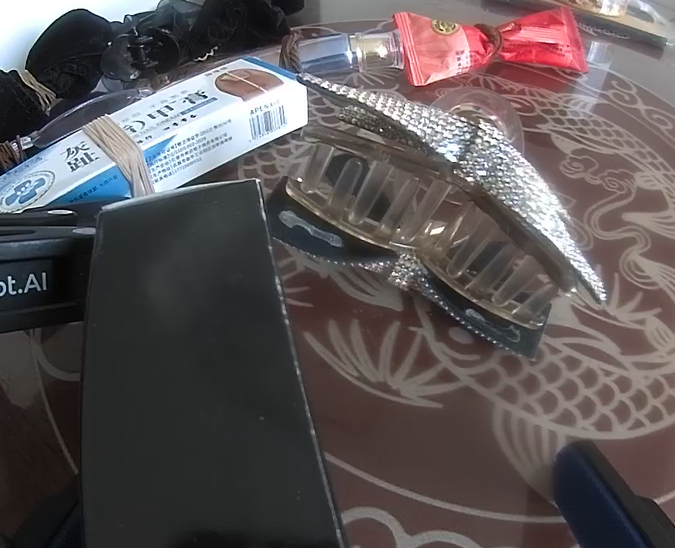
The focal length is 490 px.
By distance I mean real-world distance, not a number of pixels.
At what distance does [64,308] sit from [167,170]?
6.8 centimetres

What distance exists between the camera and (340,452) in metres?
0.116

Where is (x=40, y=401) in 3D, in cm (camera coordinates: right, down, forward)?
(-9.0, 3.7, 12.4)

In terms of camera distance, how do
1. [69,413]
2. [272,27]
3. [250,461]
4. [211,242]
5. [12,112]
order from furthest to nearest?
[272,27], [12,112], [69,413], [211,242], [250,461]

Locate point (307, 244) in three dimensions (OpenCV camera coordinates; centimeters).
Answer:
(-0.8, -0.8, 13.6)

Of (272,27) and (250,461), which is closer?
(250,461)

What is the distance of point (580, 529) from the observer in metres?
0.088

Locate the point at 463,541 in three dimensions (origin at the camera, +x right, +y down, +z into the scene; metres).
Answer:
(0.030, 0.063, 0.100)

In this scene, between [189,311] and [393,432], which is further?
[393,432]

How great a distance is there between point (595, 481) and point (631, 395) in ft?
0.162

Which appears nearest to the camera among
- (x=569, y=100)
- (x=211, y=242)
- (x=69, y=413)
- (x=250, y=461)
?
(x=250, y=461)

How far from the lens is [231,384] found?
0.264 feet

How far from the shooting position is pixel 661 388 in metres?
0.123

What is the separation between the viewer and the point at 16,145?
0.536 ft

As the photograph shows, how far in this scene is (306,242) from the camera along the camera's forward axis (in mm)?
136

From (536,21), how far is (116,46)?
0.813 feet

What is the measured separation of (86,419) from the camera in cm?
7.4

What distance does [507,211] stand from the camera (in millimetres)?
113

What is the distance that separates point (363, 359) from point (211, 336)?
57mm

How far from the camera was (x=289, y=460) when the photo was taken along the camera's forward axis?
0.072 m

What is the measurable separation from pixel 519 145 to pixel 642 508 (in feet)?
0.535

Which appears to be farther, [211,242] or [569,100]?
[569,100]

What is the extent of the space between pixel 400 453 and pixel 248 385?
5.3 centimetres
